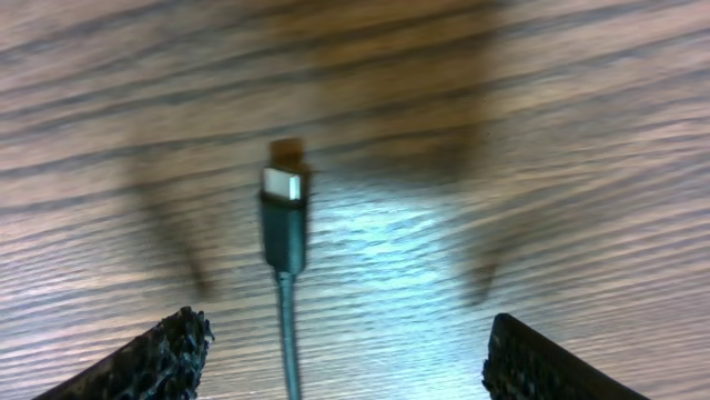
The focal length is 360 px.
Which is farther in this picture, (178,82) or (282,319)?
(282,319)

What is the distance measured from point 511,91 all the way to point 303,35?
44 mm

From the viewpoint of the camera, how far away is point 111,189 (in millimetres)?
86

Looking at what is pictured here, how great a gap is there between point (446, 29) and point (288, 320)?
8.9 centimetres

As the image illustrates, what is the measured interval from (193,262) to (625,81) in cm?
11.1

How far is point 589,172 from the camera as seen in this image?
8.5cm

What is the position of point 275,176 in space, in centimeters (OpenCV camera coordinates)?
(-1.8, -0.5, 8.3)

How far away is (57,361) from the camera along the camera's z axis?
0.392ft

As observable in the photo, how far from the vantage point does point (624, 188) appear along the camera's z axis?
8.7 centimetres

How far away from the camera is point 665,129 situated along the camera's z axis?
0.079 meters

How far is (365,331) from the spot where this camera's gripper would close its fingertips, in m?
0.019

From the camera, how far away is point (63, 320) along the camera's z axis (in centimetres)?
10.9

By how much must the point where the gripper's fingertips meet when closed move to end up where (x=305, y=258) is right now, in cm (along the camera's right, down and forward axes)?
(-1.2, -1.9, 0.2)

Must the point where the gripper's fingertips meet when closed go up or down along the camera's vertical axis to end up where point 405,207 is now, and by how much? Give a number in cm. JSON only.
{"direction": "up", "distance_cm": 3.3}

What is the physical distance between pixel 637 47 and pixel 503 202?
0.041 meters

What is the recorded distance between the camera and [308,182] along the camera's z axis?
0.086 m

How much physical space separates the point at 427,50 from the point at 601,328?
0.342 feet

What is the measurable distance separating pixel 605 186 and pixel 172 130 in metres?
0.102

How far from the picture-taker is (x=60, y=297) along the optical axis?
104mm

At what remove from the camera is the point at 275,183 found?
0.276 feet

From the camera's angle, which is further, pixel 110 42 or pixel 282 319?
pixel 282 319

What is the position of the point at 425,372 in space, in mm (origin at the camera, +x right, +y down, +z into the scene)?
(25, 60, 123)

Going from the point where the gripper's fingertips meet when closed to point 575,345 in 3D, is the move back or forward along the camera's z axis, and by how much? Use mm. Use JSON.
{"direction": "forward", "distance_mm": 23}

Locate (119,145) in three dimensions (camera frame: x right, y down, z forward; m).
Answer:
(-0.052, -0.012, 0.081)

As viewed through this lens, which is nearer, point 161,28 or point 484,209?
point 161,28
